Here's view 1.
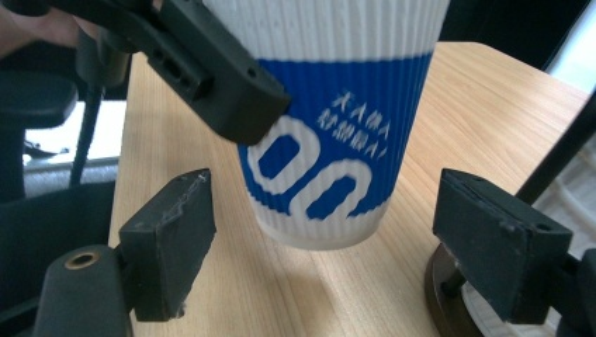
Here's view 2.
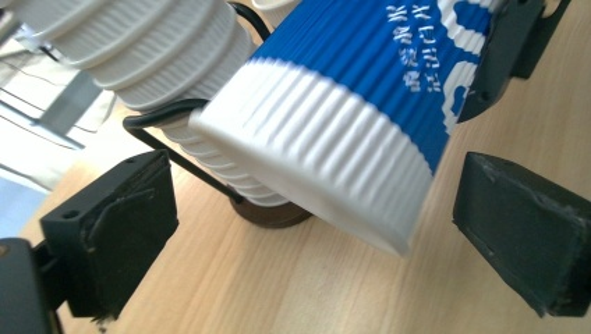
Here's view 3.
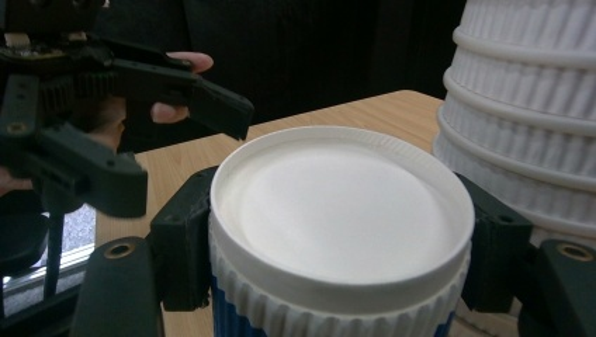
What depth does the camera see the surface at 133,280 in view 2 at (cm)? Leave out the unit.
7.3
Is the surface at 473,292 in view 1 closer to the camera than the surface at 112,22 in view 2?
No.
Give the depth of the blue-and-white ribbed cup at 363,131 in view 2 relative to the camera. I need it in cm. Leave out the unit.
7.8
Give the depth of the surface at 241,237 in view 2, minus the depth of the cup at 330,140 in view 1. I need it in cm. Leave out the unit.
16.0
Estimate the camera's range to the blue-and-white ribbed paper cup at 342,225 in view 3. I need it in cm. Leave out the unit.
6.9
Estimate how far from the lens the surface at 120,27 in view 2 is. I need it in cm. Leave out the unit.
11.7
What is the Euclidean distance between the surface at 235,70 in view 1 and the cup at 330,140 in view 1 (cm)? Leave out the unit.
3.3
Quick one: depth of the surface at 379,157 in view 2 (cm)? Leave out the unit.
7.9
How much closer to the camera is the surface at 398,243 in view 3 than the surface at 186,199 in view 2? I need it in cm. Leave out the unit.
24.0
